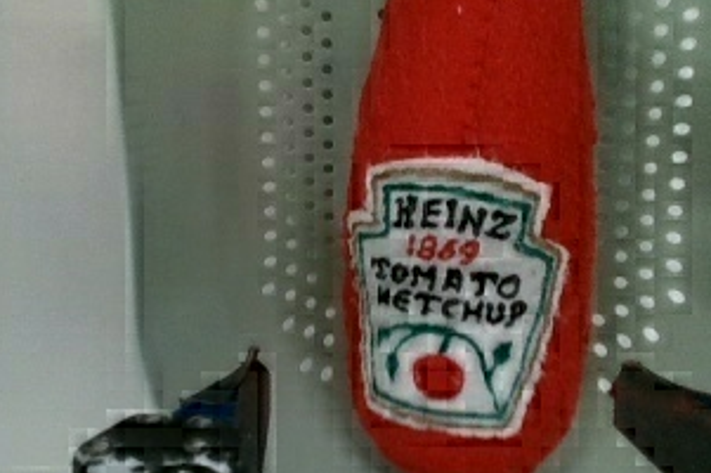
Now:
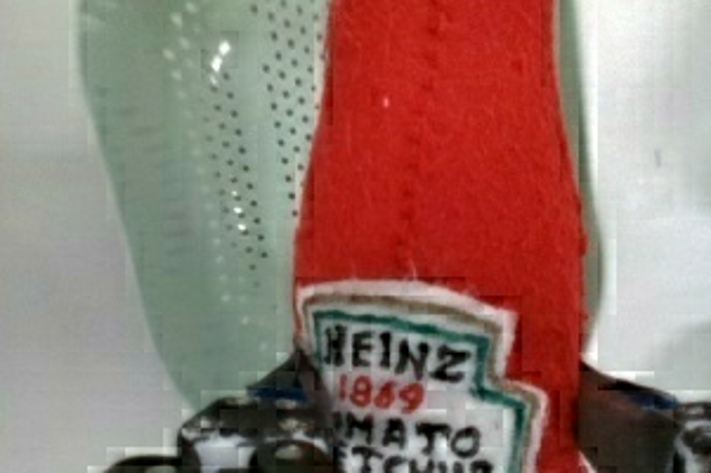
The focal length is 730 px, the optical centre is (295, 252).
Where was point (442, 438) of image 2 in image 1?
moved
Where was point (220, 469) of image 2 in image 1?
moved
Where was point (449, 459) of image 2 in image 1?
moved
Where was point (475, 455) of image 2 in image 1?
moved
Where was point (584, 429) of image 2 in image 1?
moved
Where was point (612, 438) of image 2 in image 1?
on the gripper
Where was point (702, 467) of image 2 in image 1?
on the gripper
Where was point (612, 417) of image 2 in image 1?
on the gripper
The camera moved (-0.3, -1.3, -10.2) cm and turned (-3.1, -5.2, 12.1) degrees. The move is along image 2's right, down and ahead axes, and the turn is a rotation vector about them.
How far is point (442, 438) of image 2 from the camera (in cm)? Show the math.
Same point in image 1: it moved, so can't triangulate
Depth ≈ 13.7 cm
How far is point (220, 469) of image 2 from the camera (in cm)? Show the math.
Same point in image 1: it moved, so can't triangulate
Depth ≈ 11.2 cm
